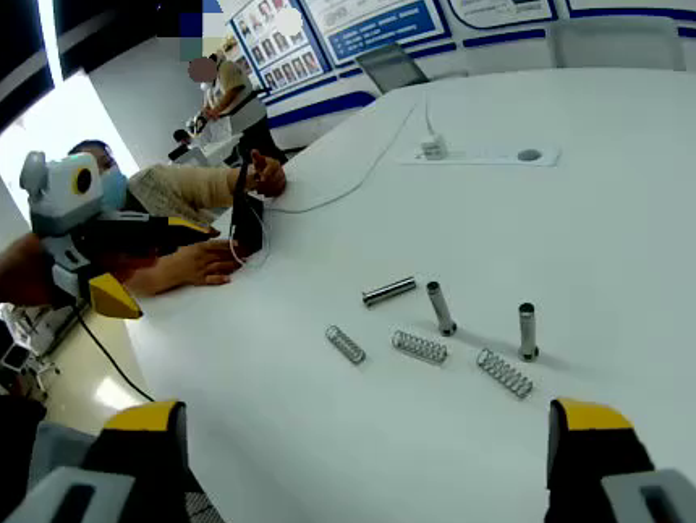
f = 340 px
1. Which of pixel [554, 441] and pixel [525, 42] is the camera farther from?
Pixel [525, 42]
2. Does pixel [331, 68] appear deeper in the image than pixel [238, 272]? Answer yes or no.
Yes
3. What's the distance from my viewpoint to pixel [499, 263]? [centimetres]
32.3 cm
